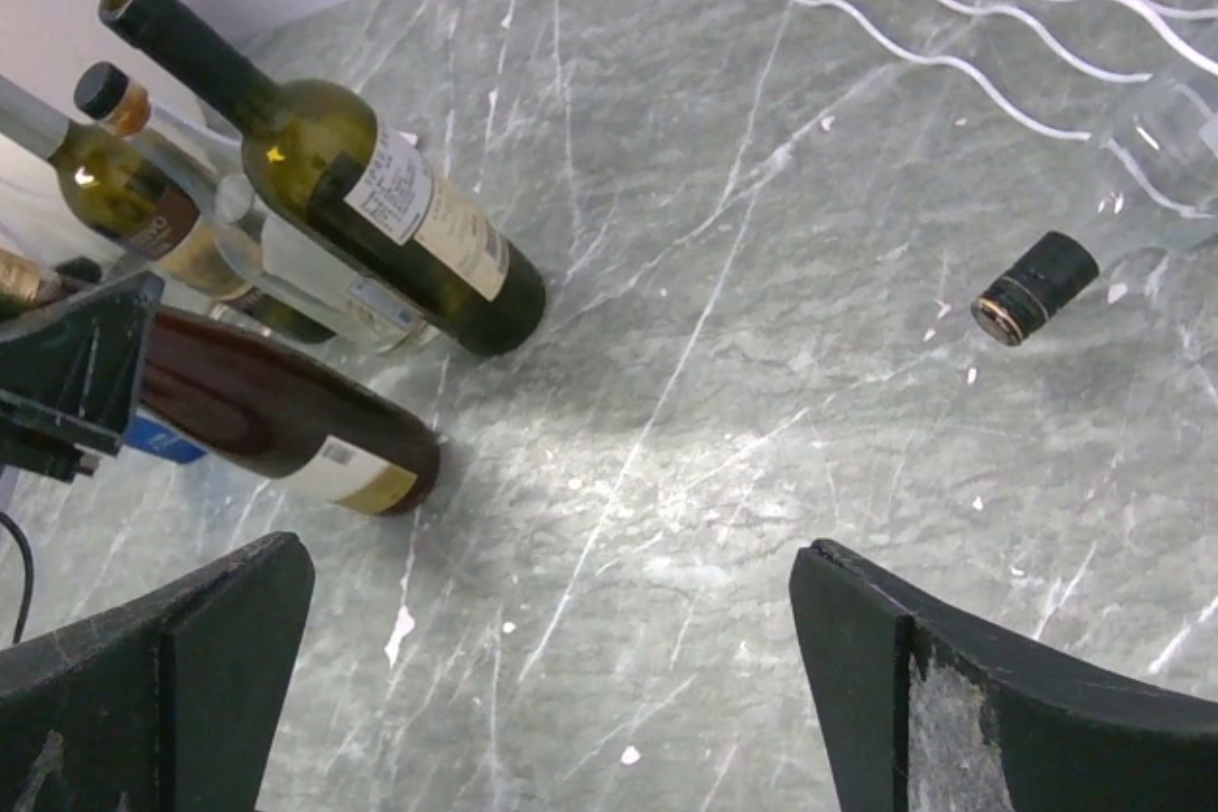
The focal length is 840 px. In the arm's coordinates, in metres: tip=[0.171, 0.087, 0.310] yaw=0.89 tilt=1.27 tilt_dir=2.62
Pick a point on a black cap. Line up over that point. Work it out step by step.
Black cap: pixel (1052, 273)
Going straight down, the gripper lands at: (856, 696)
Error right in the image ≈ 0.112 m
Error up in the image ≈ 0.169 m
Image right, in the arm's axes = (cos(yaw), sin(yaw)) = (cos(0.89), sin(0.89)) = (0.629, 0.777)
Image up, in the arm's axes = (-sin(yaw), cos(yaw)) = (-0.777, 0.629)
Move = error right × image right + error up × image up = 0.112 × (0.629, 0.777) + 0.169 × (-0.777, 0.629) = (-0.061, 0.193) m
New position = tip + move = (0.171, 0.087) + (-0.061, 0.193) = (0.110, 0.280) m
Distance to move = √((-0.061)² + 0.193²) = 0.202 m
Lined up to begin with (within 0.02 m)? 0.202 ≥ 0.02, so no
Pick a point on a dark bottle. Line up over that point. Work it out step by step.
Dark bottle: pixel (341, 176)
Going straight down, the gripper lands at: (856, 696)
Error right in the image ≈ -0.187 m
Error up in the image ≈ 0.237 m
Image right, in the arm's axes = (cos(yaw), sin(yaw)) = (cos(0.89), sin(0.89)) = (0.629, 0.777)
Image up, in the arm's axes = (-sin(yaw), cos(yaw)) = (-0.777, 0.629)
Move = error right × image right + error up × image up = -0.187 × (0.629, 0.777) + 0.237 × (-0.777, 0.629) = (-0.302, 0.004) m
New position = tip + move = (0.171, 0.087) + (-0.302, 0.004) = (-0.131, 0.091) m
Distance to move = √((-0.302)² + 0.004²) = 0.302 m
Lined up to begin with (within 0.02 m)? 0.302 ≥ 0.02, so no
